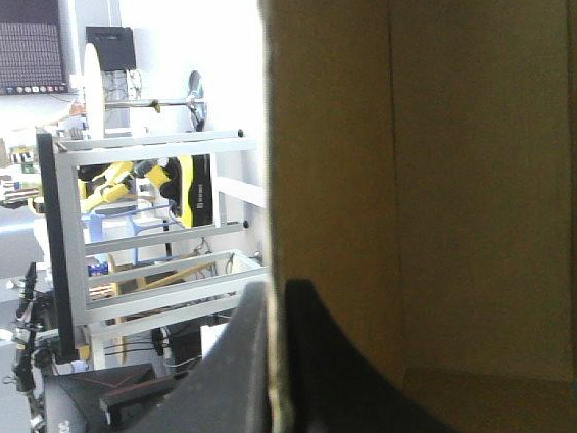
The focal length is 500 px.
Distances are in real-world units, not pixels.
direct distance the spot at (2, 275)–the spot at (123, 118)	2.34 meters
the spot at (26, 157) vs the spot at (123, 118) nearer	the spot at (26, 157)
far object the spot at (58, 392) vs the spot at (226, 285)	the spot at (226, 285)
